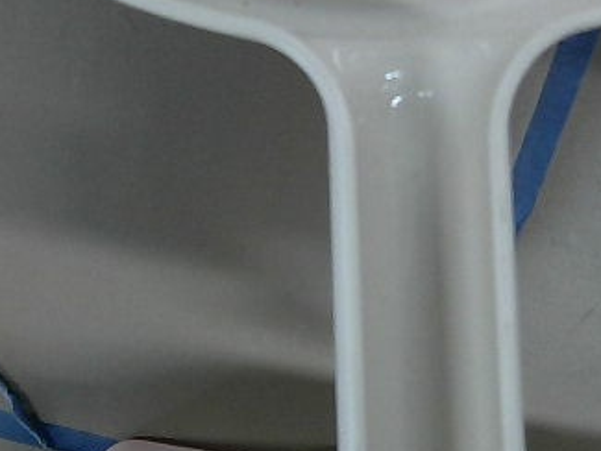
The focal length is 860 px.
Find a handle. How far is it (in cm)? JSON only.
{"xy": [431, 418], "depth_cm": 14.6}
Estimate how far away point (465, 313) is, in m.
0.147
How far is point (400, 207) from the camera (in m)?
0.149
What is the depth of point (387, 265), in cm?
14.8
